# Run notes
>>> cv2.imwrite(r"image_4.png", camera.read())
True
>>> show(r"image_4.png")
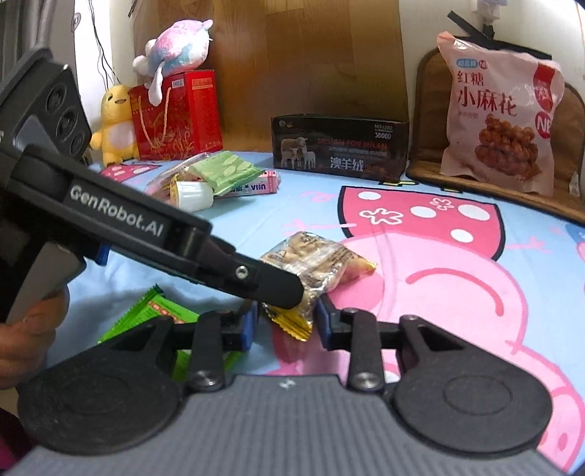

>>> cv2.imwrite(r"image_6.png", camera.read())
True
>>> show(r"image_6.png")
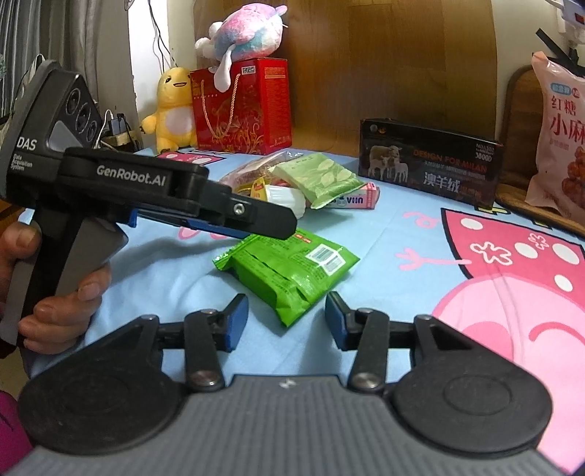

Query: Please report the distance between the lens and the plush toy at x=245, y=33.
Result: 38.9 cm.
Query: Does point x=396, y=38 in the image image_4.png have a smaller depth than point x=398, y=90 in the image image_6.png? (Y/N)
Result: Y.
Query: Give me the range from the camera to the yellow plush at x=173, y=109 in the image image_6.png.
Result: 55.3 cm.
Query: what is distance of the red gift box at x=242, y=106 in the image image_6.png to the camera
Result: 49.4 cm.
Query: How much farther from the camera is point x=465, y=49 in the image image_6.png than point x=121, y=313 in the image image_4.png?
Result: 11.5 cm.
